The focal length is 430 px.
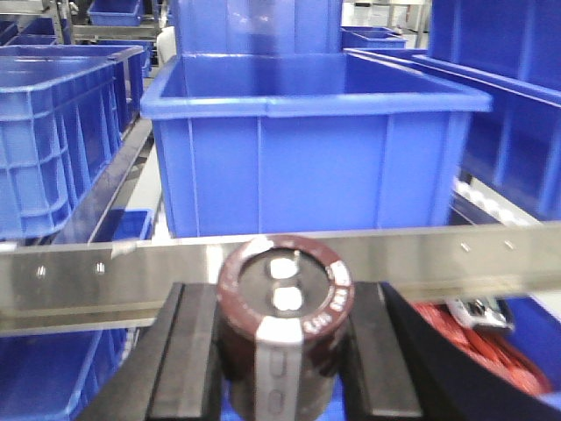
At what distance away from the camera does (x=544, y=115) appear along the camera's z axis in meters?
0.524

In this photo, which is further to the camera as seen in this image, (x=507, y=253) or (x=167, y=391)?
(x=507, y=253)

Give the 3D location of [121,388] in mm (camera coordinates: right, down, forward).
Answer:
(-27, 33, 74)

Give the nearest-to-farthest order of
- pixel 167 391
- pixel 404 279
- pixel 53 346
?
1. pixel 167 391
2. pixel 404 279
3. pixel 53 346

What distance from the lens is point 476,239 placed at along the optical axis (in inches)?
20.10

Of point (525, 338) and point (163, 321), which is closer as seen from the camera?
point (163, 321)

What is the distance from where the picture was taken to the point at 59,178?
50.1cm

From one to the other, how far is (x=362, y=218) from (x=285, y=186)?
0.335 ft

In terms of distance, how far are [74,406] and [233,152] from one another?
61.9 centimetres

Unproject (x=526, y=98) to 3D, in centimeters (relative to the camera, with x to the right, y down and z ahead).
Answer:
(31.0, -12.2, 55.6)

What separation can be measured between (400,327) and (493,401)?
2.5 centimetres

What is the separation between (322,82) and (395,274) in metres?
0.469

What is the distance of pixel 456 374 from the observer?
7.4 cm

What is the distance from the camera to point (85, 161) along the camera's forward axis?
58.5 cm

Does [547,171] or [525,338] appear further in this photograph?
[525,338]

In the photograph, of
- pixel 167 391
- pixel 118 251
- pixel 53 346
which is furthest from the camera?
pixel 53 346

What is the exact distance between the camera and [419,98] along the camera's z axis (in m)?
0.438

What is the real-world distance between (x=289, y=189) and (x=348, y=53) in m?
0.468

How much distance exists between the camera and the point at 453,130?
466 mm

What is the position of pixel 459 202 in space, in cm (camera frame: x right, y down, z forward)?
(26.4, 1.0, 64.7)

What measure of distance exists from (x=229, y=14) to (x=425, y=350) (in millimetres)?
809

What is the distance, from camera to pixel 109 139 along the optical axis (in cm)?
74.6

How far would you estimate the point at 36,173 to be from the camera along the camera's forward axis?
465 mm
